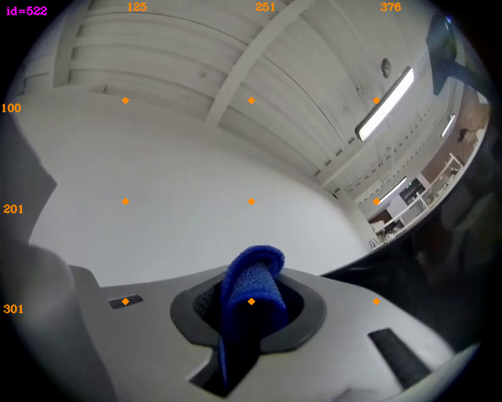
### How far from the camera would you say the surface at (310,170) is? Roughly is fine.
The surface at (310,170) appears at a camera distance of 1739 mm.

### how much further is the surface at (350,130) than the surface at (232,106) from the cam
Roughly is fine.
Taking the surface at (232,106) as the reference, the surface at (350,130) is farther away by 323 mm.

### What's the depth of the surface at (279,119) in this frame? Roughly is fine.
The camera is separated from the surface at (279,119) by 1053 mm.

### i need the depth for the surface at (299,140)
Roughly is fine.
Relative to the camera, the surface at (299,140) sits at a depth of 1279 mm.

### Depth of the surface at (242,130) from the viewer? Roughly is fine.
The distance between the lens and the surface at (242,130) is 1092 mm.

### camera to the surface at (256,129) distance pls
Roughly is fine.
The distance between the lens and the surface at (256,129) is 1110 mm.

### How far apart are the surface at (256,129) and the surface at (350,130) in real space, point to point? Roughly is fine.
Measured in 3D, the distance from the surface at (256,129) to the surface at (350,130) is 1343 mm.

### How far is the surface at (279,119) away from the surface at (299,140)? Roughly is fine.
From the surface at (279,119) to the surface at (299,140) it is 376 mm.

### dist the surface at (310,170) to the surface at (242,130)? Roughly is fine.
The Euclidean distance from the surface at (310,170) to the surface at (242,130) measures 1233 mm.

